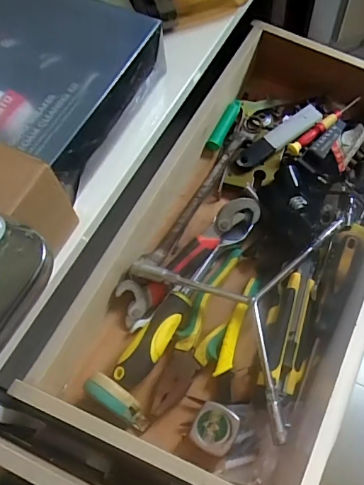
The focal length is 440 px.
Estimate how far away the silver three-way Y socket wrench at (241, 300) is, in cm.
46.2
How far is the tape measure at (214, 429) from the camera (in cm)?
42.3
